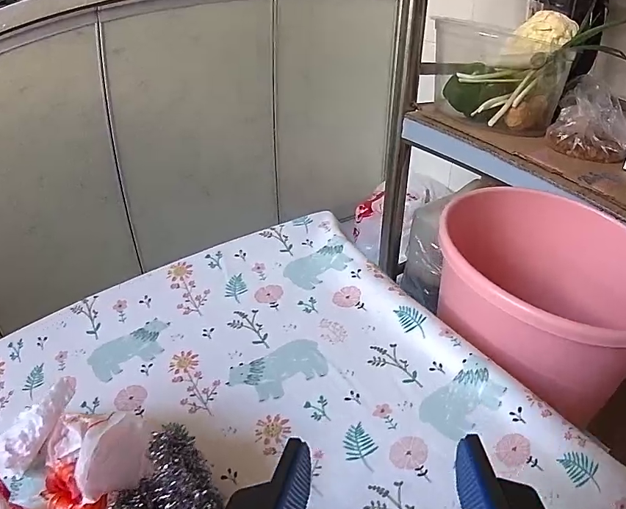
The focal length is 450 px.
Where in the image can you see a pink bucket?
(552, 307)

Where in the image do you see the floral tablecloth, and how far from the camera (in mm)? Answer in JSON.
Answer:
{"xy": [272, 351], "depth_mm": 297}

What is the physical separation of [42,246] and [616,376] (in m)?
1.037

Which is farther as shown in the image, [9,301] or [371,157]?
[371,157]

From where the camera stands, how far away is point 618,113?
1.922 ft

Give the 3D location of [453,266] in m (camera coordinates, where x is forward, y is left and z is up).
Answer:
(0.318, -0.102, -0.007)

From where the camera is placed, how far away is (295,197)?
124.4cm

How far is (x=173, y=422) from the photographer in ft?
0.820

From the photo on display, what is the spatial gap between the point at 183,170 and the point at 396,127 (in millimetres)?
534

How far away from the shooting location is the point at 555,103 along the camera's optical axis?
58.6 centimetres

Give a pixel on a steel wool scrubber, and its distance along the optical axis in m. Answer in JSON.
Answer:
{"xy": [166, 491], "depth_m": 0.173}

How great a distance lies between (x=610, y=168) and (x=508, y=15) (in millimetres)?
552

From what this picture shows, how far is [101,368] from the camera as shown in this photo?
0.938 feet

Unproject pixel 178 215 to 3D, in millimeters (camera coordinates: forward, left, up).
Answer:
(1065, 327, 102)

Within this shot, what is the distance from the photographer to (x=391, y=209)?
2.565 feet

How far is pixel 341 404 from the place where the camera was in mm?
258

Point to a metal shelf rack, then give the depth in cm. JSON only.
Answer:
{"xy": [405, 57], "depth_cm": 64.4}

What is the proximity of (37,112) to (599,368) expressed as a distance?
98.2cm

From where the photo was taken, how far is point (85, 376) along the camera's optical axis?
280mm

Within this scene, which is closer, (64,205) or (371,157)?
(64,205)
